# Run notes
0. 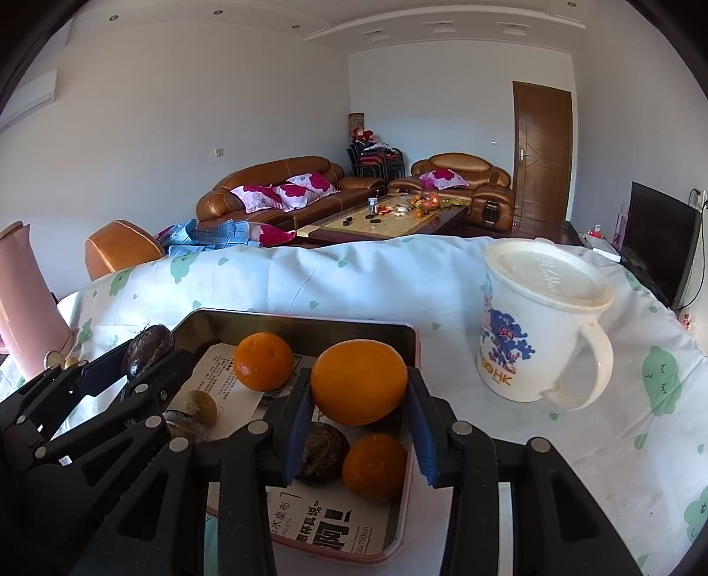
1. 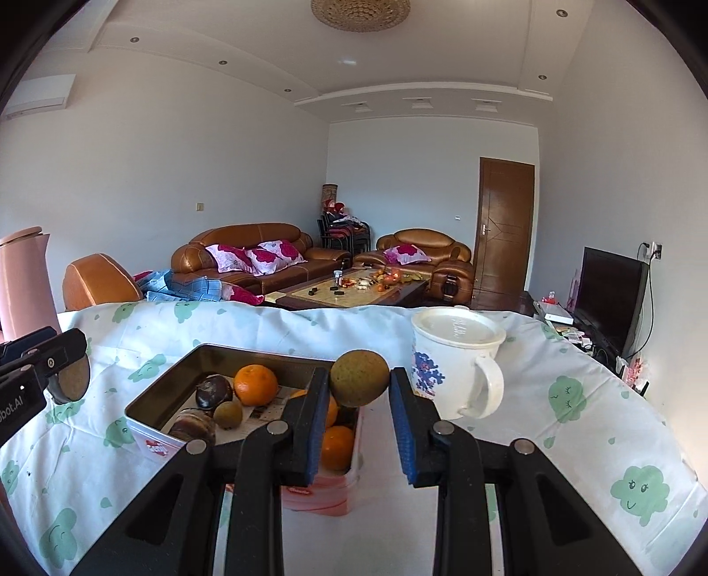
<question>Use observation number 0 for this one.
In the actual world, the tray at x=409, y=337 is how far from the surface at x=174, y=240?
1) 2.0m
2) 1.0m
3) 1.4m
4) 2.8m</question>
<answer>3)</answer>
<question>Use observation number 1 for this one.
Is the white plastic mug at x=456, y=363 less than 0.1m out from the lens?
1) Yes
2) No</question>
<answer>2)</answer>
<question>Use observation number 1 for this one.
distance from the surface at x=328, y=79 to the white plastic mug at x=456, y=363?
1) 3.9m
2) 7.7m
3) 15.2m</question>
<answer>1)</answer>
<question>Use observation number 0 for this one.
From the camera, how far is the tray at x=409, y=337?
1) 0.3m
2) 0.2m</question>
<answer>2)</answer>
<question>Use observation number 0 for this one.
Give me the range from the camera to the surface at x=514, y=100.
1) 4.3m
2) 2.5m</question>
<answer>2)</answer>
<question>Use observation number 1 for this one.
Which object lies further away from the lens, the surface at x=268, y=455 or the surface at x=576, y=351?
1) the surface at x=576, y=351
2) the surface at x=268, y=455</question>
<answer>1)</answer>
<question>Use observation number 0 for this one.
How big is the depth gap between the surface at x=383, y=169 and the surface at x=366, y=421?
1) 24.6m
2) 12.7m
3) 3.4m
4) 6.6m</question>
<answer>3)</answer>
